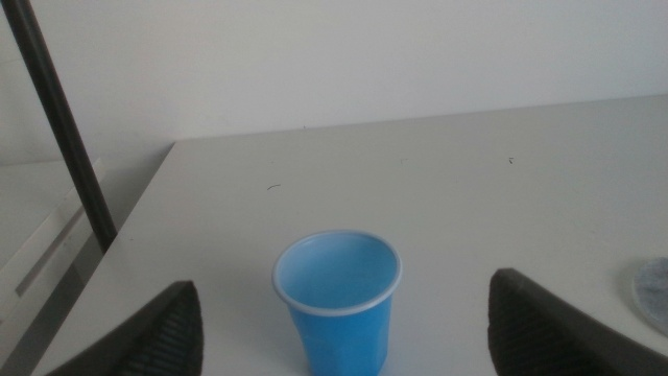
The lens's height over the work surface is 10.0 inches.
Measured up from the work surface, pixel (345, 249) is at 2.6 inches.
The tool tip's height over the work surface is 6.6 inches.
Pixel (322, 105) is 1.3 inches above the work surface.
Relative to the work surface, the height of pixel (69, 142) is 3.8 inches.
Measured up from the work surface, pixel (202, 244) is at 0.0 inches.
